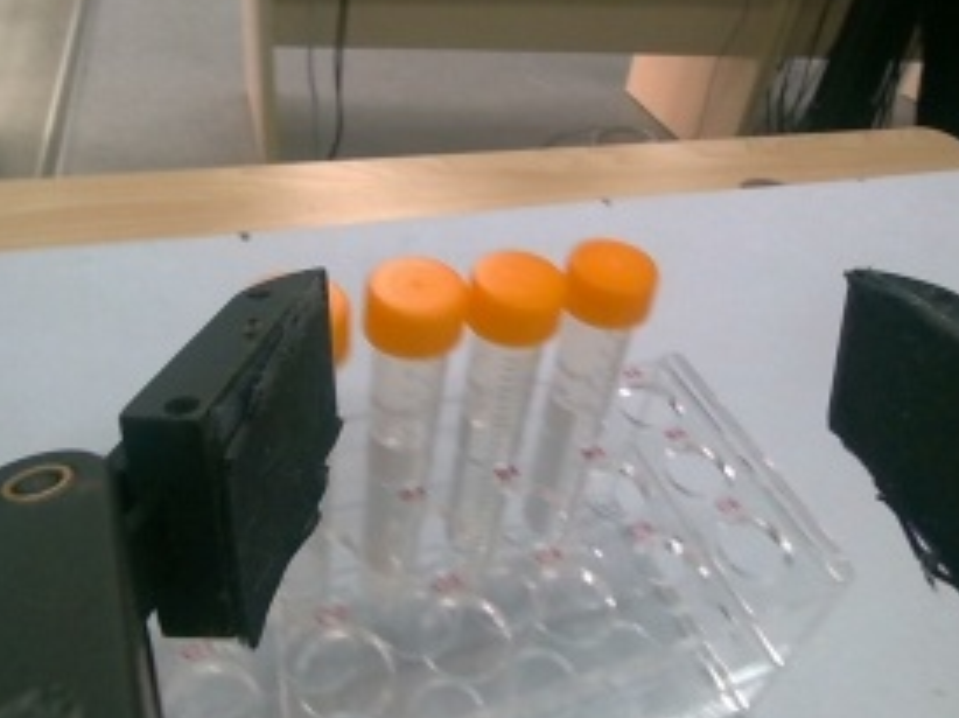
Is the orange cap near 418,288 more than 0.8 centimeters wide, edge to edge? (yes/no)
yes

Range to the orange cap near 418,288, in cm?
approx. 15.2 centimeters

